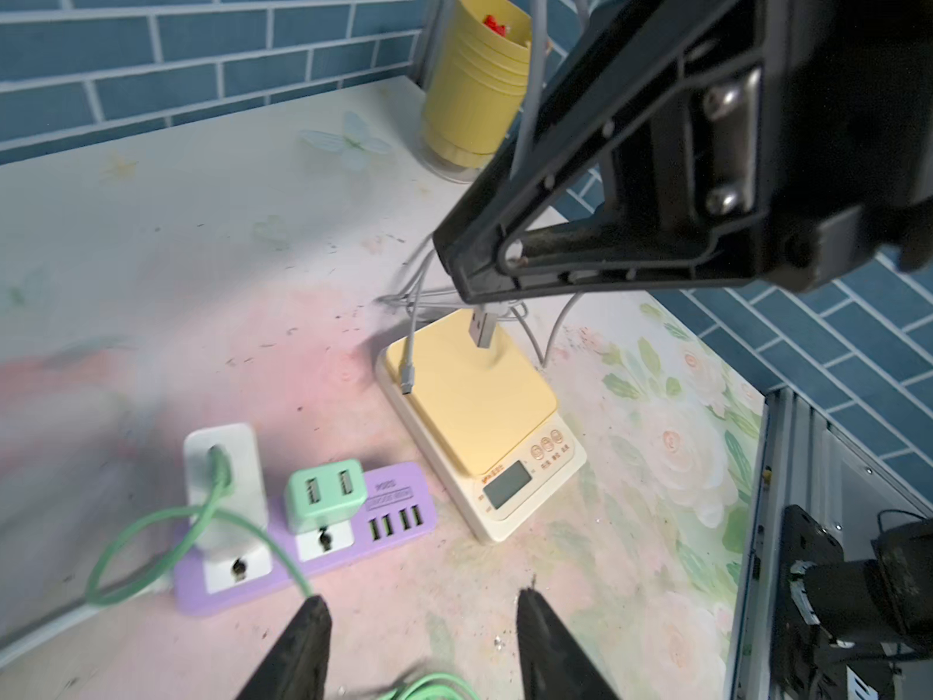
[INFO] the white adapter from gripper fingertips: 134 millimetres
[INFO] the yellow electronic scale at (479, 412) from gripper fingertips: 230 millimetres
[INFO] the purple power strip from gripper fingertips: 177 millimetres
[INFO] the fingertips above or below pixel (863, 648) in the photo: above
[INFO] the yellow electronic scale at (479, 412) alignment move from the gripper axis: 46 millimetres to the right, then 82 millimetres down
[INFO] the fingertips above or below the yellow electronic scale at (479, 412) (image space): below
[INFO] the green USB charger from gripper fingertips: 126 millimetres
